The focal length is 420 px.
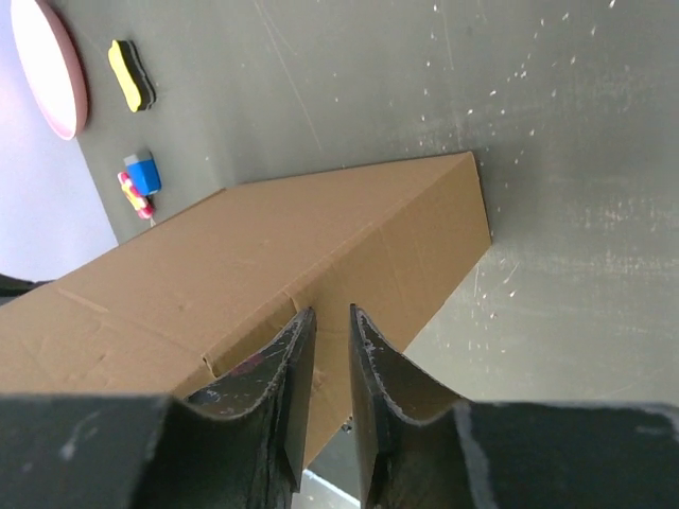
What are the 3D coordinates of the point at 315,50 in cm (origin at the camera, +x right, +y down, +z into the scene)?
(-1.7, -14.6, 29.1)

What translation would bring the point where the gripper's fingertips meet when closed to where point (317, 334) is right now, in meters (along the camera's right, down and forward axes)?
(-0.005, 0.009, 0.011)

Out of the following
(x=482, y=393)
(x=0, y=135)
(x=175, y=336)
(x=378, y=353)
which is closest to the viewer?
(x=378, y=353)

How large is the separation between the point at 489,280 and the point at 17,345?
0.837ft

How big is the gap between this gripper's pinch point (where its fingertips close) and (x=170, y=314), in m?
0.065

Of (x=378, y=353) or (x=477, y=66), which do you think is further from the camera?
(x=477, y=66)

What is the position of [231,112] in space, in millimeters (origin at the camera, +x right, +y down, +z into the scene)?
(-100, -134, 383)

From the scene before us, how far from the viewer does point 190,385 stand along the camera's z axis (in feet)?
0.401

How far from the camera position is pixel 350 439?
17.27 inches

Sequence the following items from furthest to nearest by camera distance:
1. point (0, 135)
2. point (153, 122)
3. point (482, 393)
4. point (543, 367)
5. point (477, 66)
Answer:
point (0, 135) → point (153, 122) → point (482, 393) → point (543, 367) → point (477, 66)

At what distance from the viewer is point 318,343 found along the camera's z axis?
0.160 m

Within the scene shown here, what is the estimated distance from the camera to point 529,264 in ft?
0.792

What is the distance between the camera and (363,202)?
0.217 meters

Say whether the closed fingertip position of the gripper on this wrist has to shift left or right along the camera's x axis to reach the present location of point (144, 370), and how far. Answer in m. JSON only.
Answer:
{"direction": "left", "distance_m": 0.059}

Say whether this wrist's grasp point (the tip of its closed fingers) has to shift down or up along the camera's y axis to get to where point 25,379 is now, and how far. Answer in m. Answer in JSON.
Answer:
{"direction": "down", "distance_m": 0.025}

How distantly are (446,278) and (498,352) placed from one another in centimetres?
9.3

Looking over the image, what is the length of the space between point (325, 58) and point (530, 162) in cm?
15.8

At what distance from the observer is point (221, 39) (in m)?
0.356

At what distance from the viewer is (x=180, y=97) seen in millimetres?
432

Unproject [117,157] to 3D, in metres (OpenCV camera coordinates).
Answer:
(-0.327, -0.148, 0.606)

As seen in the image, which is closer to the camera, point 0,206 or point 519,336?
point 519,336

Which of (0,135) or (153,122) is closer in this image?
(153,122)

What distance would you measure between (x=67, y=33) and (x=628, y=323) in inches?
28.23

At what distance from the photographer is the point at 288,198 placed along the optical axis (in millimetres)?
277

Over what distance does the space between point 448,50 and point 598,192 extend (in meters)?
0.110

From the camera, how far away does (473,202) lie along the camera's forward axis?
237 mm

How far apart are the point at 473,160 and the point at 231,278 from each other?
0.491ft
